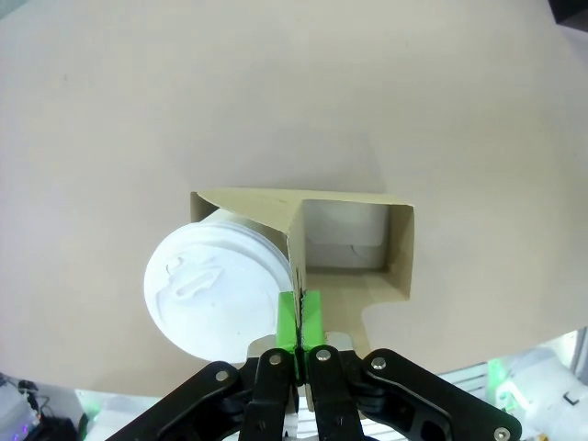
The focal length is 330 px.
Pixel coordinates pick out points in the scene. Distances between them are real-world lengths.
The spot at pixel (176, 25) lies at a distance from the spot at pixel (359, 294) of about 36 centimeters.
The straight-line distance between the spot at pixel (30, 279) and the spot at pixel (478, 426) is 52 centimeters.
Straight-line distance, the spot at pixel (91, 81) to the spot at pixel (395, 267): 42 centimeters.
Seen from the camera, the spot at pixel (395, 267) lies at a depth of 34 centimeters.
The photo places the spot at pixel (30, 279) at a depth of 37 centimeters.
The photo places the spot at pixel (91, 81) at a depth of 33 centimeters.
